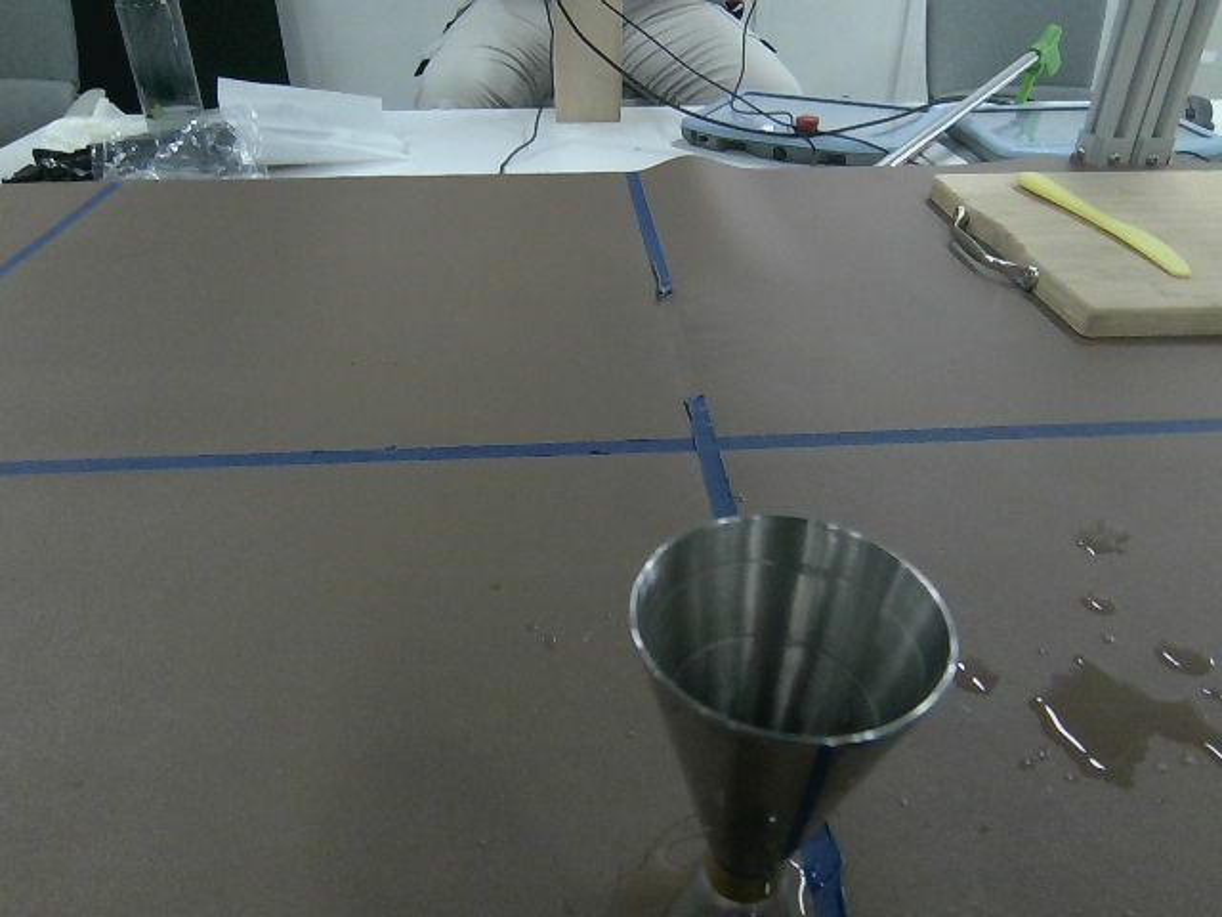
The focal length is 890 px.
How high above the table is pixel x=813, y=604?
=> about 10.4 cm
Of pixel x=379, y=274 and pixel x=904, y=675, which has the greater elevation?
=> pixel x=904, y=675
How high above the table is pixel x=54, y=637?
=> about 0.0 cm
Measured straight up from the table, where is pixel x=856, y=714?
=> about 9.1 cm
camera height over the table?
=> about 20.9 cm
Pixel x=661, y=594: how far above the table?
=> about 11.1 cm
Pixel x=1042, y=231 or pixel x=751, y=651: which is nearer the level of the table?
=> pixel x=1042, y=231
